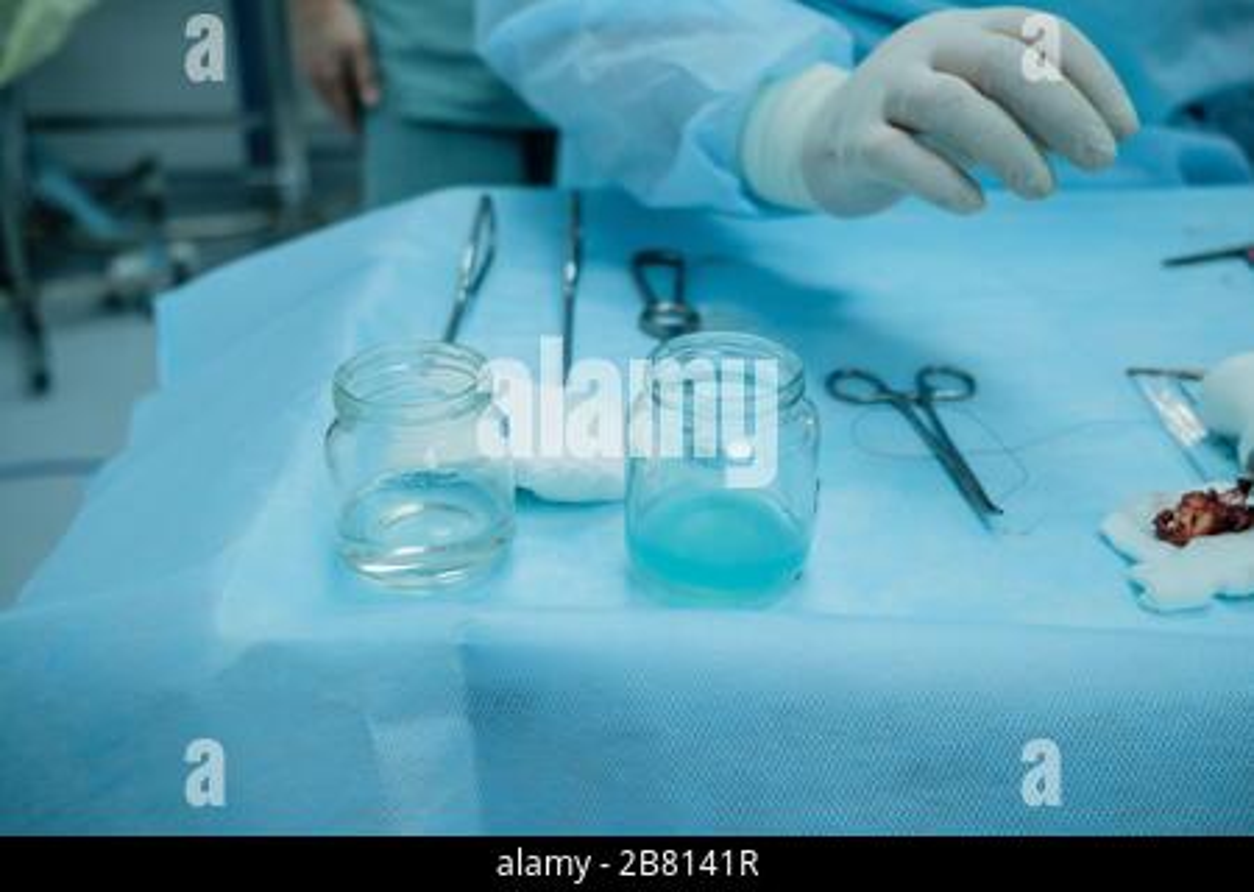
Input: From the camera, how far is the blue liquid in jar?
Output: 0.628 m.
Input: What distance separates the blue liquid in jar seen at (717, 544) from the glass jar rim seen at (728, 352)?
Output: 0.083 m.
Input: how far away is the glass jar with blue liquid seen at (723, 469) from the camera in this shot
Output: 0.654 m.
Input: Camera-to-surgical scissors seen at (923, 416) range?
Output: 0.733 m.
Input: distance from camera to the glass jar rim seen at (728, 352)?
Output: 0.676 m.
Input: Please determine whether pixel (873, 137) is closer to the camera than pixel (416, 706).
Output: No.
